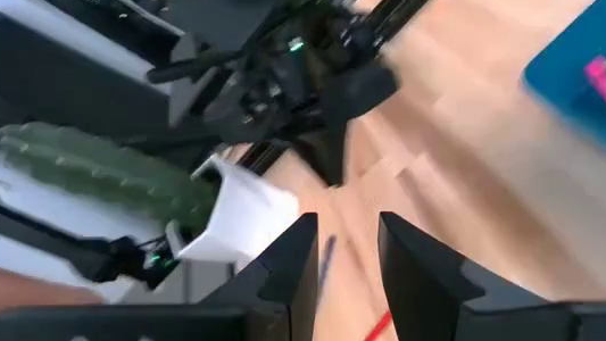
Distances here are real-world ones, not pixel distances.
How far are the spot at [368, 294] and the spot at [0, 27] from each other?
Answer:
3.591 m
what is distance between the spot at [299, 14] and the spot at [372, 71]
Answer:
0.070 m
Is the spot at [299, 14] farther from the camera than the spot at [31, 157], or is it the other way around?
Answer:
the spot at [31, 157]
